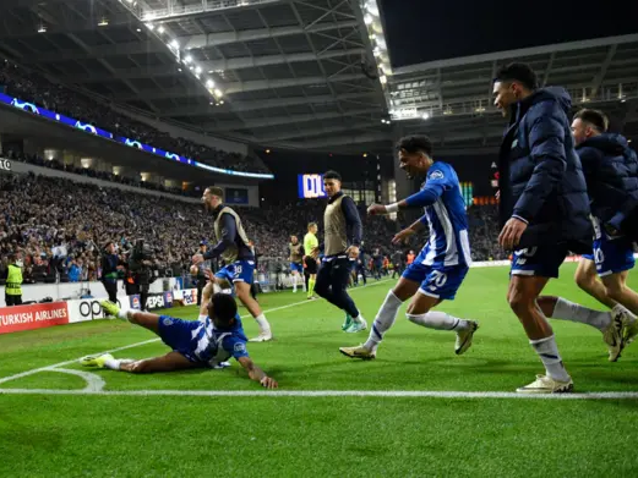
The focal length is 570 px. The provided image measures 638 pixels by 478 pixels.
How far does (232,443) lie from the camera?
3152mm

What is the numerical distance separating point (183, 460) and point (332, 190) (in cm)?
573

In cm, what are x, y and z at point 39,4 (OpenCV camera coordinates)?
(-1377, -1159, 2740)

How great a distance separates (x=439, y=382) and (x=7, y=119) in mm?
33425

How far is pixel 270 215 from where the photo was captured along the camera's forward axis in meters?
58.5

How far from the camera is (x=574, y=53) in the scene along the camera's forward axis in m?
38.2

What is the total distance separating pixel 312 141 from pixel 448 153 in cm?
1501

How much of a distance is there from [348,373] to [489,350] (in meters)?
1.89

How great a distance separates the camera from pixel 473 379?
463cm

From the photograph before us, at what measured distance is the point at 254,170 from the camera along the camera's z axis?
57290mm

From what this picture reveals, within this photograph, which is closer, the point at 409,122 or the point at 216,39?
the point at 216,39

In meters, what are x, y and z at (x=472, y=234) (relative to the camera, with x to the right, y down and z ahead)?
(15.26, -0.49, 57.15)

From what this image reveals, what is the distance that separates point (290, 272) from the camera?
99.9 ft

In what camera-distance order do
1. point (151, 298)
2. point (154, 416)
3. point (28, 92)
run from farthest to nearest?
1. point (28, 92)
2. point (151, 298)
3. point (154, 416)

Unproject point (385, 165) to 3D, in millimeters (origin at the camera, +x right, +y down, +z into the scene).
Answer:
(7191, -8017, 62069)

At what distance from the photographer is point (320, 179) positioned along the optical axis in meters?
56.3

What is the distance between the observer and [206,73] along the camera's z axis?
128ft

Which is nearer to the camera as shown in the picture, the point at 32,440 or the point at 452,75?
the point at 32,440

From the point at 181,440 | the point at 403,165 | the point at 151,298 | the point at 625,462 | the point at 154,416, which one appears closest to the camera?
the point at 625,462

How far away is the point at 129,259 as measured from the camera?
15.9 m

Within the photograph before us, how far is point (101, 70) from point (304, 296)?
28209 millimetres

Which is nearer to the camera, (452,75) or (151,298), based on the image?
(151,298)

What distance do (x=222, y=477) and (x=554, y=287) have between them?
14546mm
